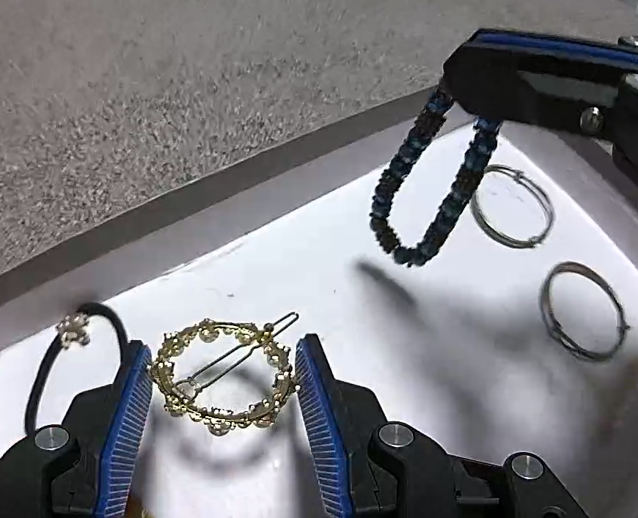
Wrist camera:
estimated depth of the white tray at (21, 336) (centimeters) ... 13.8
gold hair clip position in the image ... (223, 379)
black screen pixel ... no black screen in view
